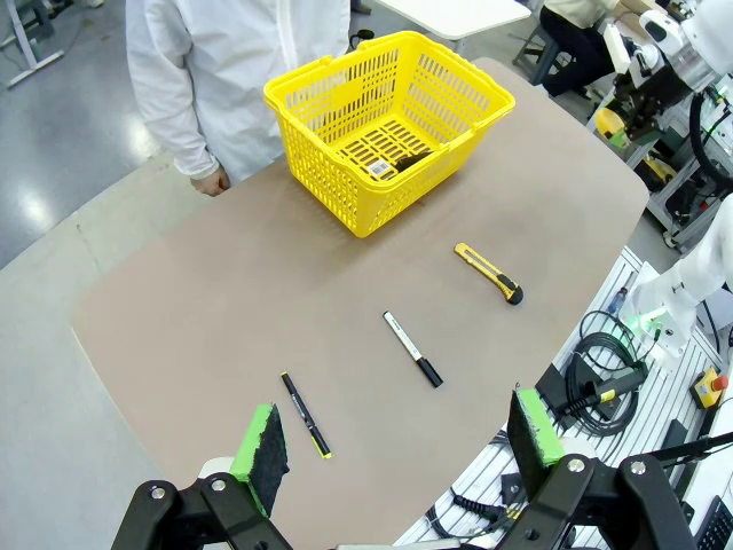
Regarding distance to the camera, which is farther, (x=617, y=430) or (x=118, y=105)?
(x=118, y=105)

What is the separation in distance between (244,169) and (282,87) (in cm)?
36.9

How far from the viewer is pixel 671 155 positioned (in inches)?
89.04

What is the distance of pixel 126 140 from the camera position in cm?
181.5

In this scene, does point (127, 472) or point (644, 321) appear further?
point (127, 472)

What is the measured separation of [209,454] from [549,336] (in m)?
0.575

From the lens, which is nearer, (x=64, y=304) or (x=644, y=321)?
(x=644, y=321)

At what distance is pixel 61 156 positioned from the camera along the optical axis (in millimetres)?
1711

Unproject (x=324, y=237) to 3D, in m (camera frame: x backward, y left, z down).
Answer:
(-0.676, 0.083, -0.096)

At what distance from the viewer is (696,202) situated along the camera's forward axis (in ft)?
6.667

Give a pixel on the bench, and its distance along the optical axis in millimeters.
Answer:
(230, 298), 606 millimeters

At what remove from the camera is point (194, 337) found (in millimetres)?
572

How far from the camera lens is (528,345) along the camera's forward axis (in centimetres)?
66.0

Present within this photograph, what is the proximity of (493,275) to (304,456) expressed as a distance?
0.425 meters

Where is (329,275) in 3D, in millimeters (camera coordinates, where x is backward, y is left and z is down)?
(-650, 72, -32)

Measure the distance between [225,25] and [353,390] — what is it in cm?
62.8

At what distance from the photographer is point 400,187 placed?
54.8 cm

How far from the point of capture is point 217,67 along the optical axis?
637mm
